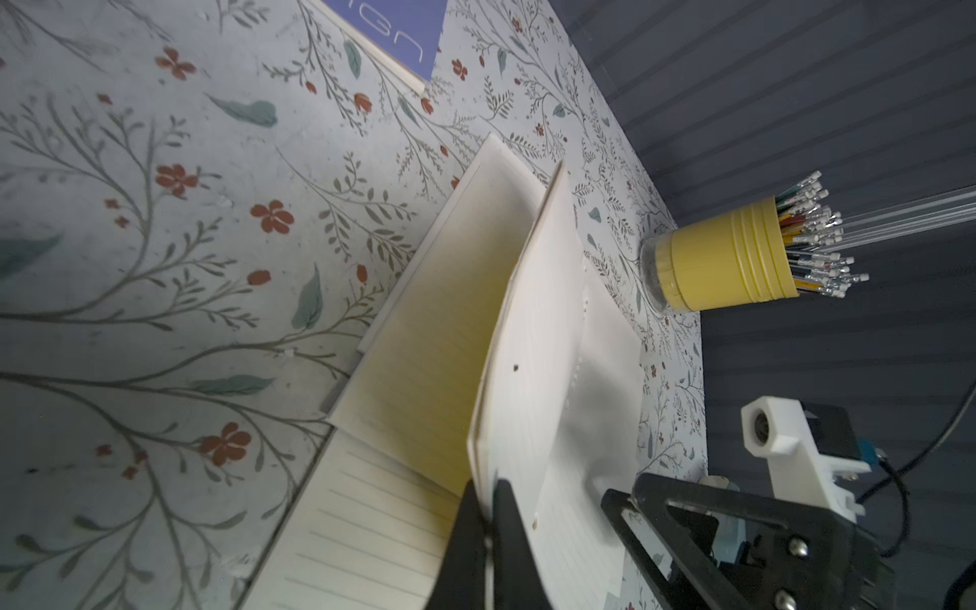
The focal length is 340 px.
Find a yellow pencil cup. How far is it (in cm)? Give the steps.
Pixel: (720, 263)
Opposite edges: (704, 220), (725, 306)
Size in the image = √((725 - 704)² + (306 - 220)²) = 89 px
Real size ≈ 10.5 cm
Distance from the camera = focal length · real size / size in the image = 340 · 10.5 / 89 = 40.1 cm
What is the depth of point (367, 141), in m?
0.208
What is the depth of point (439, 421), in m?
0.206
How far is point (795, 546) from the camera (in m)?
0.137
